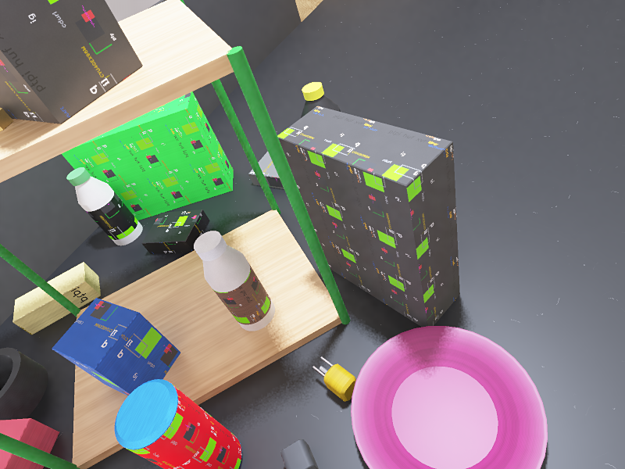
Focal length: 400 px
The z-distance from the camera to point (173, 120) is 0.620 meters.
The z-distance from the camera to point (523, 203) is 0.518 meters.
The z-distance from the camera to the plate at (447, 405) is 0.376 meters.
